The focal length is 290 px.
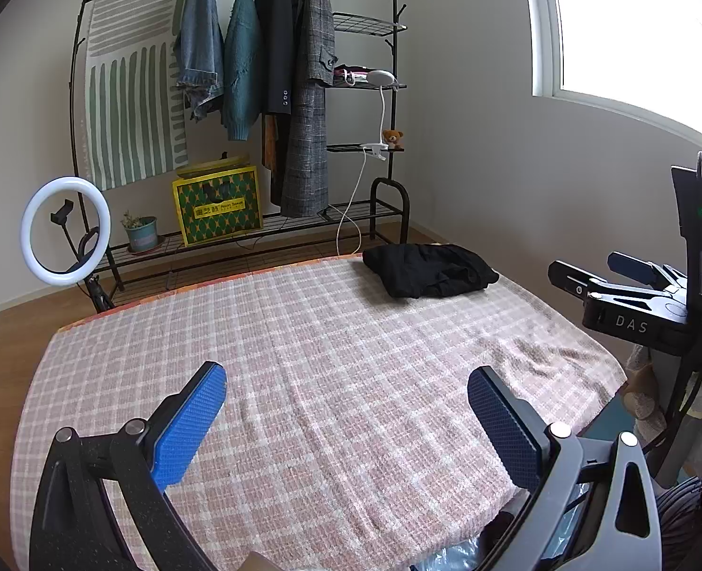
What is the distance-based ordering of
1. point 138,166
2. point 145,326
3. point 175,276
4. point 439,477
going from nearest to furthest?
point 439,477, point 145,326, point 138,166, point 175,276

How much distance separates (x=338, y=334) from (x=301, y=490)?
10.87 inches

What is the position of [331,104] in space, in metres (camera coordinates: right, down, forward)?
(-0.102, -0.988, 1.392)

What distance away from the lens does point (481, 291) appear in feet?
2.122

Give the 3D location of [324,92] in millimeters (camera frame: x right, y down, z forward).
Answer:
(-91, -693, 891)

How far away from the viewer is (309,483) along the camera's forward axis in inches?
11.43

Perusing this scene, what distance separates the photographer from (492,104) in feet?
3.704

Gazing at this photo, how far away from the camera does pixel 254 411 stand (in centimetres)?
37.2

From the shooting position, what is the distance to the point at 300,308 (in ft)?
1.866

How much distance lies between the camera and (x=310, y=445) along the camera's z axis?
0.336 m

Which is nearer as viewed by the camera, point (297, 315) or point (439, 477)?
point (439, 477)

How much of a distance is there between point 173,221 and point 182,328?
903mm

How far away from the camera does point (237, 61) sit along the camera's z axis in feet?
2.161

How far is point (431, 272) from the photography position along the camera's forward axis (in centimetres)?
64.5

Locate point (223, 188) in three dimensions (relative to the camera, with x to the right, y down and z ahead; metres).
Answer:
(-0.475, -0.363, 0.986)

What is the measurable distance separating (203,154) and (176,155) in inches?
5.86

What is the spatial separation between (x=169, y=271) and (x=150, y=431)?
4.808 feet

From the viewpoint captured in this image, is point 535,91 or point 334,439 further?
point 535,91

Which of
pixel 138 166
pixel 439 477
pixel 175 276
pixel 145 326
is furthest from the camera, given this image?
pixel 175 276

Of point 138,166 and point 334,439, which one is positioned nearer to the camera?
point 334,439

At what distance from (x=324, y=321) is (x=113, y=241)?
1232 mm

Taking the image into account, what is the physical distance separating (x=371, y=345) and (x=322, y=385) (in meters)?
0.115

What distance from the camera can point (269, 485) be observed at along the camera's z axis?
28.2 cm
